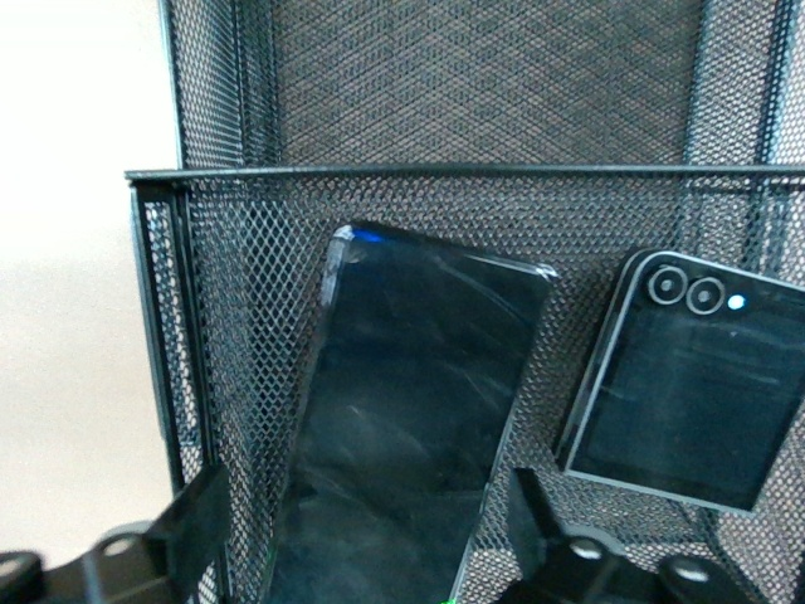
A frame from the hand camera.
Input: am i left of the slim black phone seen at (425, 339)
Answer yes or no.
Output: yes
